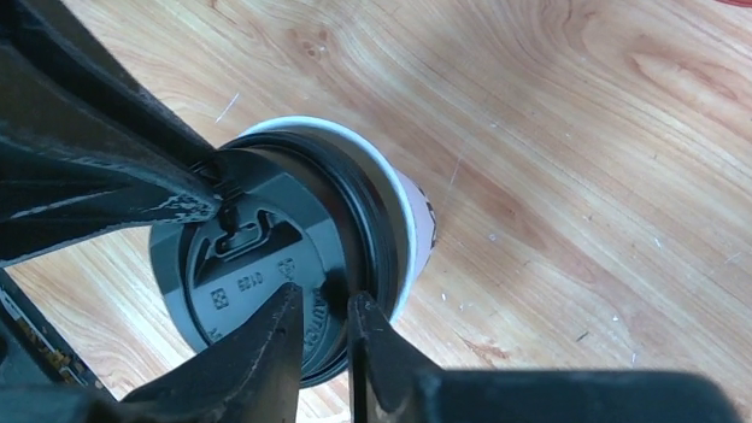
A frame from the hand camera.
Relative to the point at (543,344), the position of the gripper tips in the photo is higher.
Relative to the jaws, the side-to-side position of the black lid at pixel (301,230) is 0.007 m to the left.
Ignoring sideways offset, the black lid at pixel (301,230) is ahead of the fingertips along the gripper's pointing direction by 0.018 m.
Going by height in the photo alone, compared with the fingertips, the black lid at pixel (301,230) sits higher.
